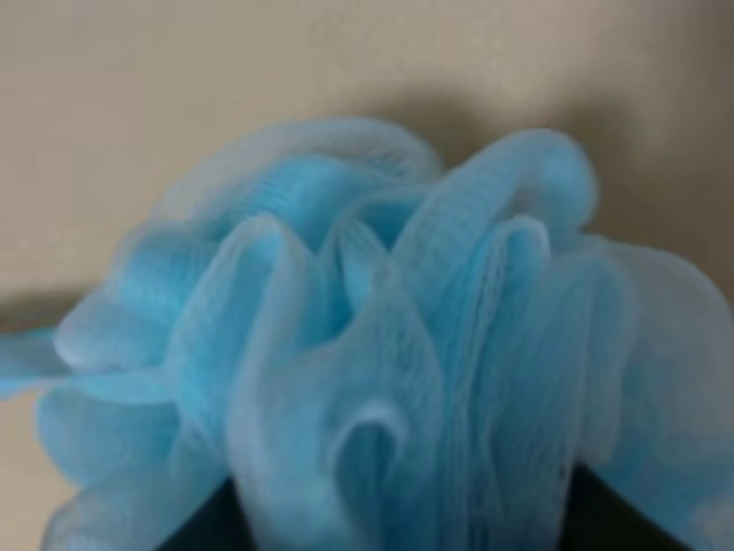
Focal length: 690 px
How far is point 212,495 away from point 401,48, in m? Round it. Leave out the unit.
0.13

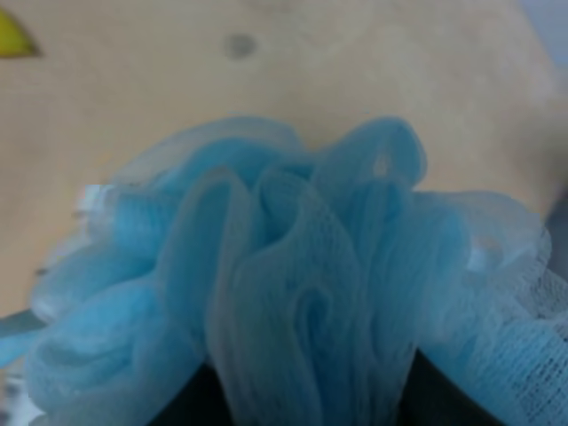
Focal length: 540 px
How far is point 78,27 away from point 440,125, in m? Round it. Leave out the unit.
0.27

